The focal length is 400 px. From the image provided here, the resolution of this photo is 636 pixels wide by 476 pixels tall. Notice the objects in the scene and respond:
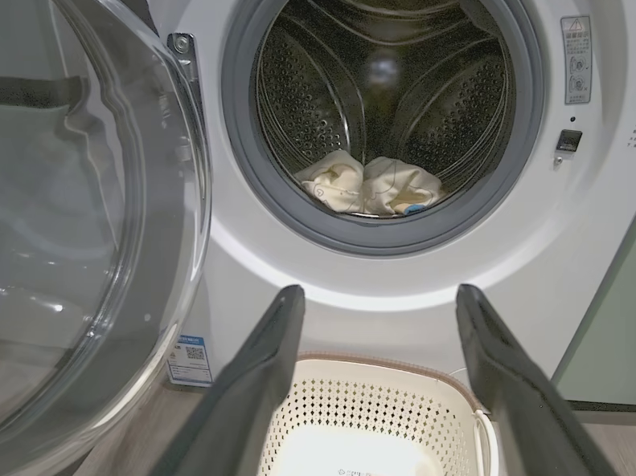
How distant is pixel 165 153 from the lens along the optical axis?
0.295 meters

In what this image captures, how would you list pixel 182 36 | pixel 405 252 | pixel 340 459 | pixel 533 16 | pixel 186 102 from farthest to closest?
1. pixel 340 459
2. pixel 405 252
3. pixel 182 36
4. pixel 533 16
5. pixel 186 102

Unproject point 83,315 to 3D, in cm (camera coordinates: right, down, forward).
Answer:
(-18.7, 6.3, 34.4)

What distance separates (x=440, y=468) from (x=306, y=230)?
1.270ft

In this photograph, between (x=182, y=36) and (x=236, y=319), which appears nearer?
(x=182, y=36)

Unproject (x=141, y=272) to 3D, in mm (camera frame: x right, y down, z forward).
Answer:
(-143, 29, 349)

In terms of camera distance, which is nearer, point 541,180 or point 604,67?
point 604,67

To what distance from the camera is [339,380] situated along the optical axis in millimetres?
565

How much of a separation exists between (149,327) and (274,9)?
0.966 feet

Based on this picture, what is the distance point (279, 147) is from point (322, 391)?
0.349 meters

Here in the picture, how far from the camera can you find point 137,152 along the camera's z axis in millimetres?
304

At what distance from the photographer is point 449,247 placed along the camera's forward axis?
460 mm

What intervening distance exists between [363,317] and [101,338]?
293mm

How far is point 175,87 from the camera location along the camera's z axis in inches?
10.12

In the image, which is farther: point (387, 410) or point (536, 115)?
point (387, 410)

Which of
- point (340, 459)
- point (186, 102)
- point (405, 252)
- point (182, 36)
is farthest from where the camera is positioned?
point (340, 459)

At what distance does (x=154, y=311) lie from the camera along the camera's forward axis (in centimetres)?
34.3

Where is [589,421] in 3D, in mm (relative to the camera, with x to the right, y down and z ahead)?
(467, 320, 609)

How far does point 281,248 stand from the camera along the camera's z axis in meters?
0.500

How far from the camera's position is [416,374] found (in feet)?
1.731

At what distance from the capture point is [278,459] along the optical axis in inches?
22.29

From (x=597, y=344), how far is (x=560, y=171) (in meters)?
0.271

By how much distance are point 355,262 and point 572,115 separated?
0.952 ft
